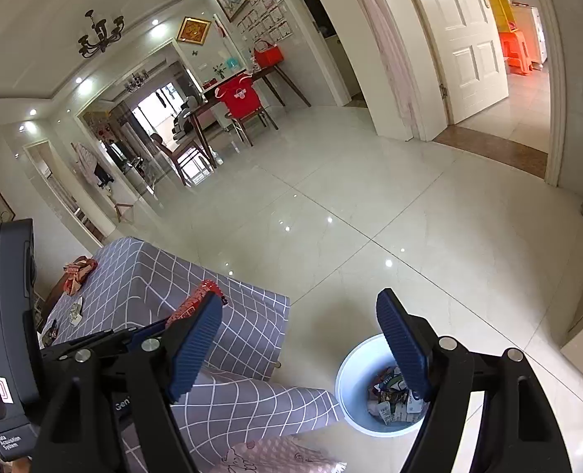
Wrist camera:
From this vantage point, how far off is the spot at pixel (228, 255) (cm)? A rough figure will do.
150 cm
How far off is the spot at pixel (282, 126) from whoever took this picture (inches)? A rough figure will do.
111 in
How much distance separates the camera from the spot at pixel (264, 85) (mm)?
3321 mm
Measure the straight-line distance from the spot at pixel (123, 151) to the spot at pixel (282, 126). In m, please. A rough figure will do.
3.68 m
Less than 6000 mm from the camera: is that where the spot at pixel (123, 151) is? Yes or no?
yes
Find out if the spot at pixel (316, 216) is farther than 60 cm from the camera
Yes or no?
yes
